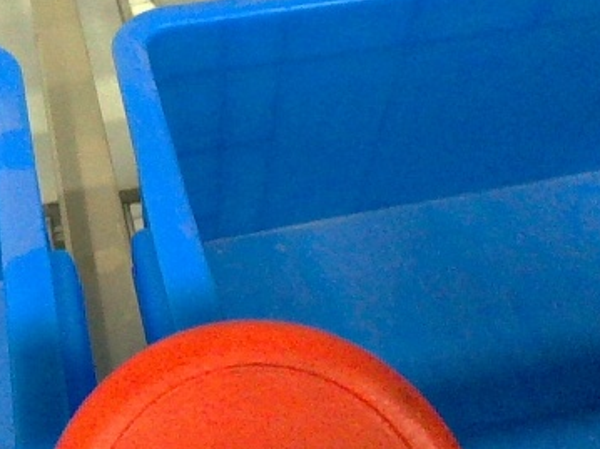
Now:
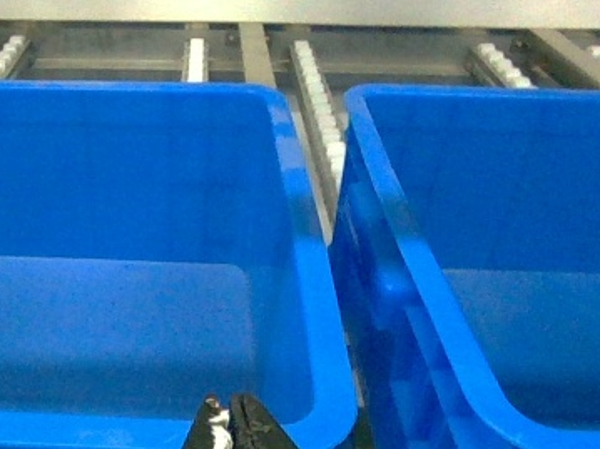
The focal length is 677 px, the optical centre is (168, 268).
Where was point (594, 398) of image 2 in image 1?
[501, 387]
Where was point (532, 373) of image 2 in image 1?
[425, 366]
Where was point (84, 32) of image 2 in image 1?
out of view
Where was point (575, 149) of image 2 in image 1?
[459, 52]
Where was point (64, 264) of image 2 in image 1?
out of view
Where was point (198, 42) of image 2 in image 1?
out of view
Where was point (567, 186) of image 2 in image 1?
[450, 99]
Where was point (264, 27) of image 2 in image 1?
out of view
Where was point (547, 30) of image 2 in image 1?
out of view
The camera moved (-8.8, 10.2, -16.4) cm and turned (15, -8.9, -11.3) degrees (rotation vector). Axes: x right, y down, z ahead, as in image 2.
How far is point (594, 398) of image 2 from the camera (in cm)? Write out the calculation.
Same point in image 1: (501, 387)
Lens distortion: small
Without the rotation = (501, 387) rotated by (-15, 8.9, 11.3) degrees = (632, 697)
Parallax in y = 697 - 398 = 299 px
Pixels from centre = 697 - 268 = 429 px
Depth = (focal length * move down - pixels from centre * move ahead) / parallax = (677 * 10.2 - 429 * (-16.4)) / 299 = (6905.4 - (-7035.6)) / 299 = 13941 / 299 = 46.6 cm
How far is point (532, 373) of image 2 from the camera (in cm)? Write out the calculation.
Same point in image 1: (425, 366)
Lens distortion: small
Without the rotation = (425, 366) rotated by (-15, 8.9, 11.3) degrees = (536, 645)
Parallax in y = 645 - 373 = 272 px
Pixels from centre = 645 - 268 = 377 px
Depth = (focal length * move down - pixels from centre * move ahead) / parallax = (677 * 10.2 - 377 * (-16.4)) / 272 = (6905.4 - (-6182.8)) / 272 = 13088.2 / 272 = 48.1 cm
